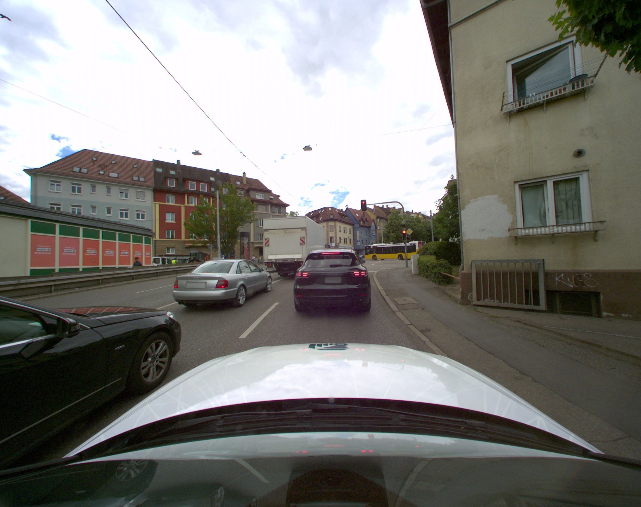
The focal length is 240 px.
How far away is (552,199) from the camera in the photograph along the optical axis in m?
5.39

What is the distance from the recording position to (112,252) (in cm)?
1527

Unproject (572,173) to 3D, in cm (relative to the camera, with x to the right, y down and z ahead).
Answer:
(542, -169, 524)

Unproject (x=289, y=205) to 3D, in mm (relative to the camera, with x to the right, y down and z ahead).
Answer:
(-8783, -11235, 58849)

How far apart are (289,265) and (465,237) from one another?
967 centimetres

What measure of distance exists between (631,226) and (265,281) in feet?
31.3

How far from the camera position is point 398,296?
7.51 metres

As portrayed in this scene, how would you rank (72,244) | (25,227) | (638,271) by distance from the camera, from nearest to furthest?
(638,271), (25,227), (72,244)

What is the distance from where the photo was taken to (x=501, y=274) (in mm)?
5783

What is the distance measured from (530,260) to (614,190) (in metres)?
1.96

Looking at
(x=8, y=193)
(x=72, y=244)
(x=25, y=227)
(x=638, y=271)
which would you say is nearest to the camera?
(x=638, y=271)

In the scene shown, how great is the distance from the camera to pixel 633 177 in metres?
4.74

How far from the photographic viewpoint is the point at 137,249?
17305 mm

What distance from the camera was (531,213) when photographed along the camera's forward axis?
5.74 metres

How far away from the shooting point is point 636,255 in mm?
4684

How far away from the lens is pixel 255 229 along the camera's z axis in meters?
53.2

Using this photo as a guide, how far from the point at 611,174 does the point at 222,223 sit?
104ft

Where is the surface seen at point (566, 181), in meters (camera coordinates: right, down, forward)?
(5.39, -1.55, 5.35)

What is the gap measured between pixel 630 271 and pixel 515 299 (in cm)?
190

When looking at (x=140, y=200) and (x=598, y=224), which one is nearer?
(x=598, y=224)

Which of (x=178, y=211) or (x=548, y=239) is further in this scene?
(x=178, y=211)

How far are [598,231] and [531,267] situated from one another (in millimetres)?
1311

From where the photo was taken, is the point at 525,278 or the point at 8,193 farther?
the point at 8,193
